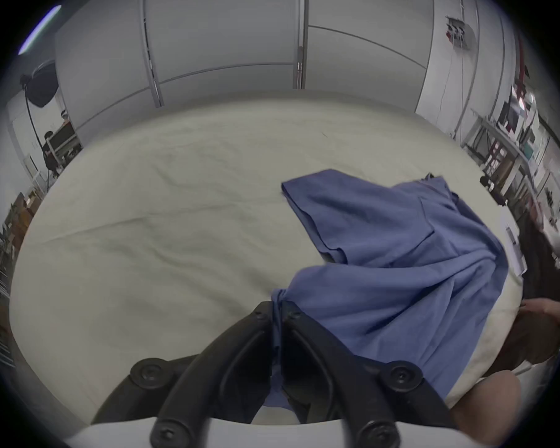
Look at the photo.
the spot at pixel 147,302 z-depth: 0.14 meters
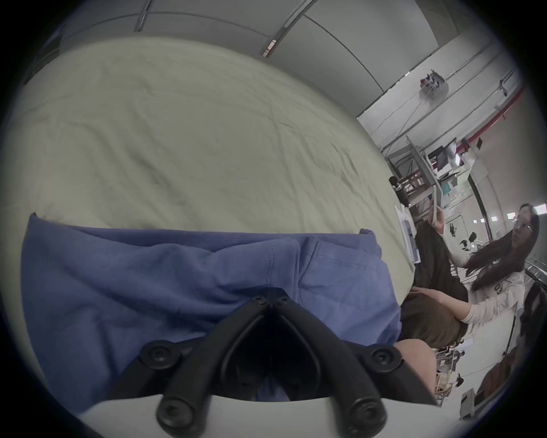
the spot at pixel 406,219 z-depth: 0.51 meters
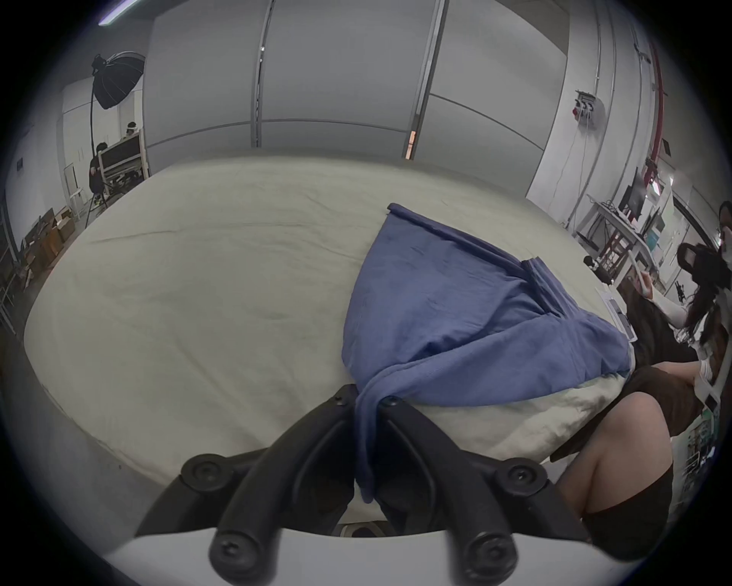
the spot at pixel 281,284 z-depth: 0.24 meters
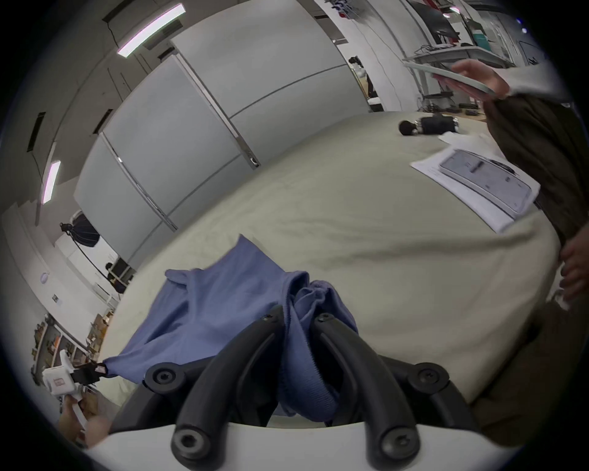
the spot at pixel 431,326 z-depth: 0.10 meters
